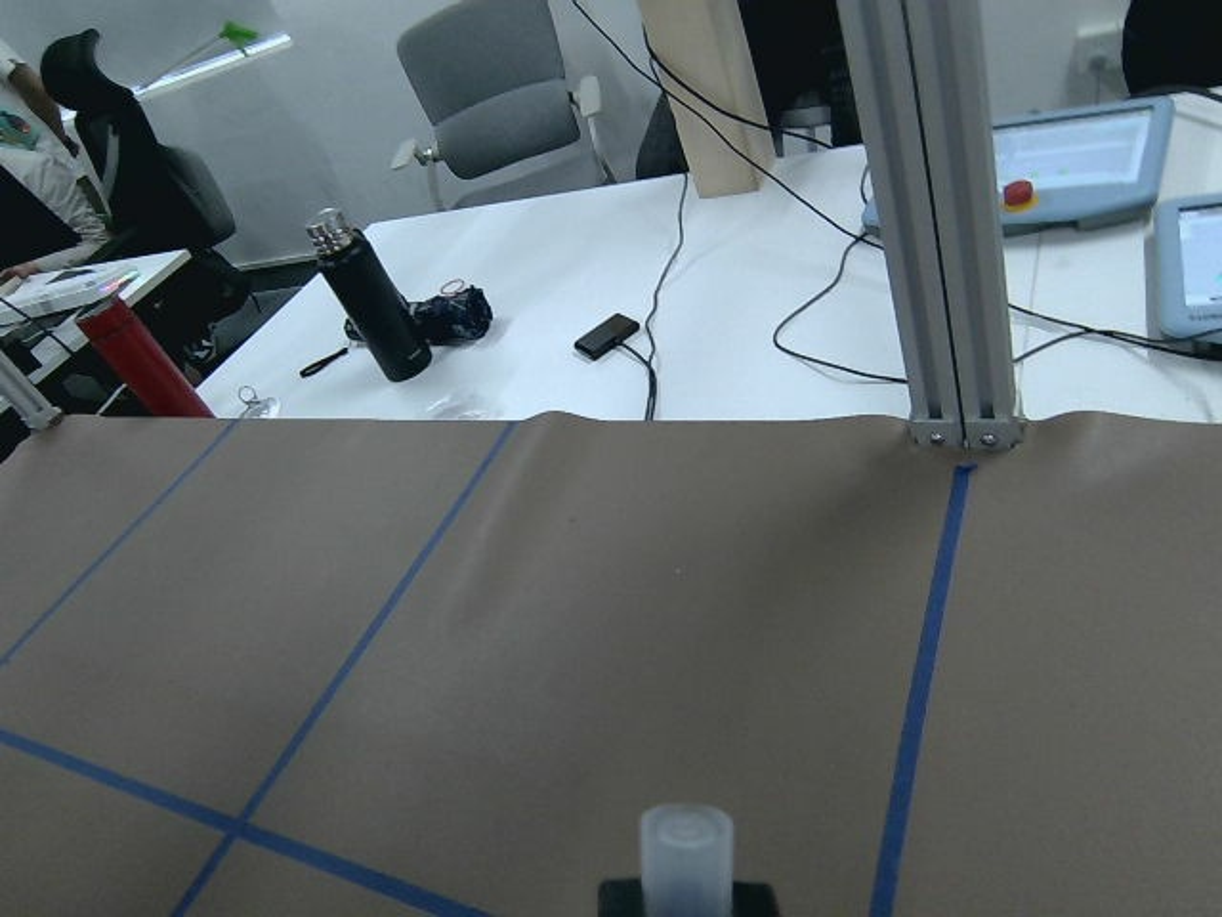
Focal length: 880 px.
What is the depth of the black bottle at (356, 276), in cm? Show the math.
Actual size ~ 23.2 cm
Edge pixels: (319, 215), (416, 375)
Apparent size = sqrt((416 - 319)**2 + (375 - 215)**2) = 187 px
Distance = focal length * actual size / apparent size = 880 * 23.2 / 187 = 109.2 cm
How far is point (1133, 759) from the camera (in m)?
0.41
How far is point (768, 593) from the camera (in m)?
0.56
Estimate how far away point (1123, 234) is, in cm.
87.6
